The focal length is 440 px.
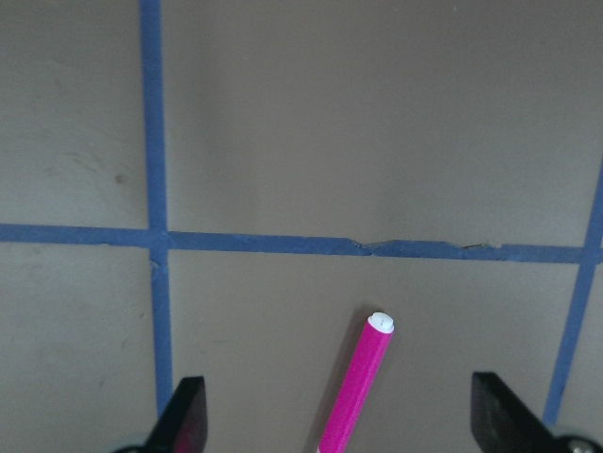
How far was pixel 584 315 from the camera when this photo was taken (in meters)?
0.250

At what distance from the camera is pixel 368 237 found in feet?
0.766

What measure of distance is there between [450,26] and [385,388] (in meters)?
0.199

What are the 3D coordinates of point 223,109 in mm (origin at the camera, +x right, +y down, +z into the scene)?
(-39, -57, 213)

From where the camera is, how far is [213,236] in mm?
232

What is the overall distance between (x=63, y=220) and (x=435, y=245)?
196 millimetres

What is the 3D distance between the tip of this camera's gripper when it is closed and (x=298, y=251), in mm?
88

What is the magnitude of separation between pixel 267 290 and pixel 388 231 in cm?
7.3

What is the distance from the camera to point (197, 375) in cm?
25.6

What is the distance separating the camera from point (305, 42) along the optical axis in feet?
0.673

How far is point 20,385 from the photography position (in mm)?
255

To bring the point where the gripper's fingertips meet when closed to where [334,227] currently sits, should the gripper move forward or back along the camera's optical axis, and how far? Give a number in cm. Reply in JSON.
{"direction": "forward", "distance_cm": 7.2}

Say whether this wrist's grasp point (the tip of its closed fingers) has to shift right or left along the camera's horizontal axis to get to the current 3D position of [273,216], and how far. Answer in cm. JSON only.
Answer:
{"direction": "left", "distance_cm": 2.7}

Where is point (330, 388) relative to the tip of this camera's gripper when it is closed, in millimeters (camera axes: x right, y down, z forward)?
(4, 38, 100)

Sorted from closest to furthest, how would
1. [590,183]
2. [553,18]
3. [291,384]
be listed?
[553,18] < [590,183] < [291,384]

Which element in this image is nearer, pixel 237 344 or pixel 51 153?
pixel 51 153

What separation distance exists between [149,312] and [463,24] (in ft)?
0.715

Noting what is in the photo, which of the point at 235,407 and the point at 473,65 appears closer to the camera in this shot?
the point at 473,65

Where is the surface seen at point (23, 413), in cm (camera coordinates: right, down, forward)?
(-16.8, 11.2, 26.1)

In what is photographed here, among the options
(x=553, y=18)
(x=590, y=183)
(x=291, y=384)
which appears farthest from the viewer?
(x=291, y=384)

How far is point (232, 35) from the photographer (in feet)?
0.668

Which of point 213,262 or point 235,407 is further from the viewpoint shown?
point 235,407

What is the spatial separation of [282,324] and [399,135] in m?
0.120

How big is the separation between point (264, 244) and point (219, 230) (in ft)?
0.082

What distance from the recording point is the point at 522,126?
0.218 meters

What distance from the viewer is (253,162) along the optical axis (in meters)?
0.221

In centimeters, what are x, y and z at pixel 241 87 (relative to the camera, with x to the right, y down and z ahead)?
(-3.0, -6.7, 21.0)
